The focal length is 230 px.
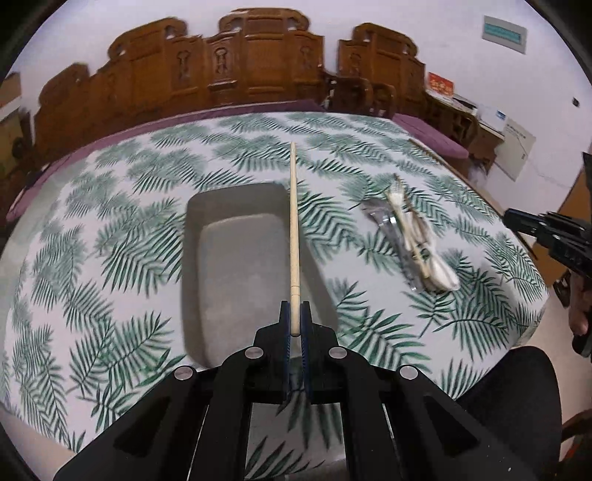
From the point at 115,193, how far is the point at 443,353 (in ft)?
1.962

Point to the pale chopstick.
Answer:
(293,222)

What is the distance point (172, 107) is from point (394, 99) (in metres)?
1.157

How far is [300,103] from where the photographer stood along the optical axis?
1.112 meters

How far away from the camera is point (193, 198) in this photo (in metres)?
0.251

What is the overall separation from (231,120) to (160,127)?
62.9 cm

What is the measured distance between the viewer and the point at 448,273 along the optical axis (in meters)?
0.234

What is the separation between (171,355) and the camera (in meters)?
0.184

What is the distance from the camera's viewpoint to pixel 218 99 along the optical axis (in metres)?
1.023

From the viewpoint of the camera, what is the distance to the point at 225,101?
103.9 cm

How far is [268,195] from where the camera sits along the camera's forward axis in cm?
28.8

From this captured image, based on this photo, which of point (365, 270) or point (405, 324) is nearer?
point (405, 324)

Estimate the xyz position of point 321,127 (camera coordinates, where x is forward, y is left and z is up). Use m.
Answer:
(0.566, -0.073, 0.346)

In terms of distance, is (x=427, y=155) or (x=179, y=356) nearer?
(x=179, y=356)

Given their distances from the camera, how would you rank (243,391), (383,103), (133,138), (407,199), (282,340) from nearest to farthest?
(243,391)
(282,340)
(407,199)
(133,138)
(383,103)

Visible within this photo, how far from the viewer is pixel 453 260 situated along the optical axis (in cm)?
28.9

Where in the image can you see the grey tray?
(192, 237)

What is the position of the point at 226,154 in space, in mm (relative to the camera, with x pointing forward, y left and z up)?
(434, 145, 205)

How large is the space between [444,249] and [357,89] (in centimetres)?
81.5
